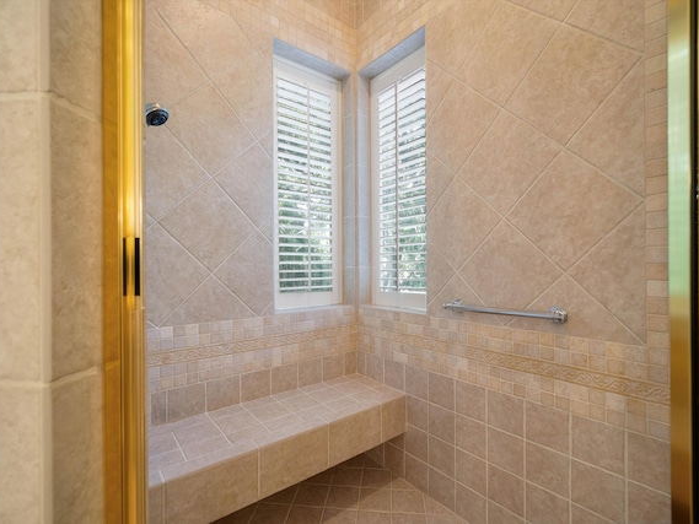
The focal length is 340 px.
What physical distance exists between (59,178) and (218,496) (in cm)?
128

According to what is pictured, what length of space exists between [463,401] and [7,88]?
160 cm

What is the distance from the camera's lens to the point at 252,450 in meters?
1.27

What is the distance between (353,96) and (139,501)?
83.0 inches

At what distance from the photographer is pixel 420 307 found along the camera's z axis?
5.93 feet

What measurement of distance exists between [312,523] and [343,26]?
2.58 m

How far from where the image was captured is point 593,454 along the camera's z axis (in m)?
1.09

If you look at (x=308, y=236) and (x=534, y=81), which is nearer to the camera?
(x=534, y=81)

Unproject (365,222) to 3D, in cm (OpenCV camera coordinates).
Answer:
(10, -24, 206)

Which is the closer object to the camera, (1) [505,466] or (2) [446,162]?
(1) [505,466]

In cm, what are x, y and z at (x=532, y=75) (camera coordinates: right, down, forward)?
(67, -68, 124)

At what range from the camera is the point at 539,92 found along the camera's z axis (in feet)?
3.99

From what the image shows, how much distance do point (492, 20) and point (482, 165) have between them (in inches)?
22.6

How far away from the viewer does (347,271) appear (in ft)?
6.81

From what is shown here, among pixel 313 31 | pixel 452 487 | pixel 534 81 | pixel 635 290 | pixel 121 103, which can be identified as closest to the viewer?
pixel 121 103

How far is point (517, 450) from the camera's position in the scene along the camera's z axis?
1.28 metres

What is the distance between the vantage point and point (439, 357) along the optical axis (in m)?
1.59

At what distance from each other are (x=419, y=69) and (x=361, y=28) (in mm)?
518

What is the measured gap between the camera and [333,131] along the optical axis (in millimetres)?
2098

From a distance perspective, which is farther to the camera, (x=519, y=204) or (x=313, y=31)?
(x=313, y=31)

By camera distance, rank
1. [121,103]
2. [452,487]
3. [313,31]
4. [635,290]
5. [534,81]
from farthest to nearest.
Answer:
[313,31], [452,487], [534,81], [635,290], [121,103]

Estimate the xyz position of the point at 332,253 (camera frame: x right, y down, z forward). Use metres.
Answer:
(-0.10, -0.05, 2.07)

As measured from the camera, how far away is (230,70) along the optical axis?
1.64 m
